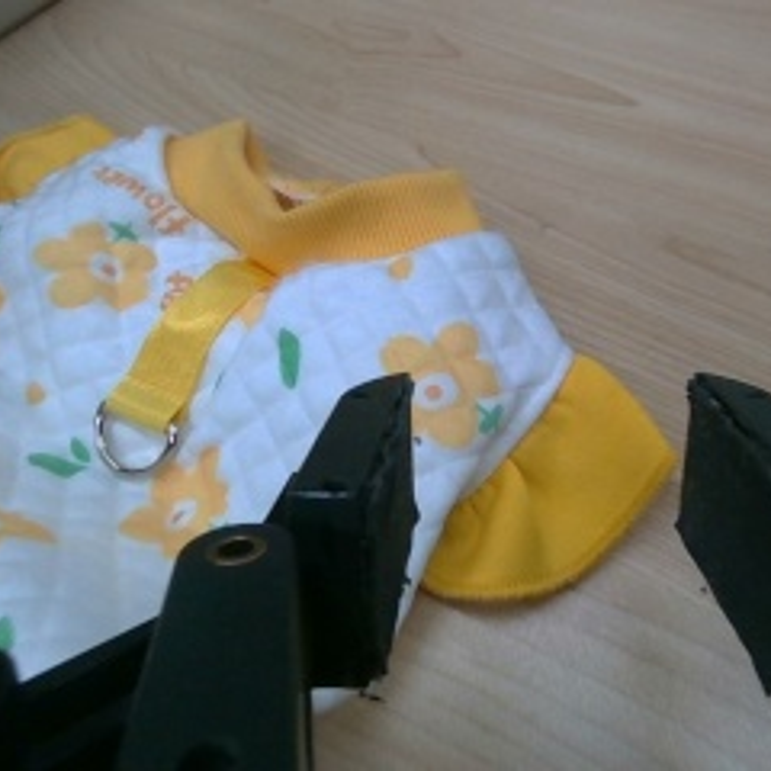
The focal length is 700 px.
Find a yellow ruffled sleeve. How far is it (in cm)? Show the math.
Pixel: (557, 483)
Opposite edges: (475, 603), (636, 402)
Span in pixels = sqrt((636 - 475)^2 + (603 - 402)^2) = 258 px
Real span ≈ 5.6 cm
Depth = focal length * real span / span in pixels = 700 * 5.6 / 258 = 15.2 cm
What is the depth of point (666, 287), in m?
0.194
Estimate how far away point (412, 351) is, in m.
0.154
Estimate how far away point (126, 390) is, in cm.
17.4
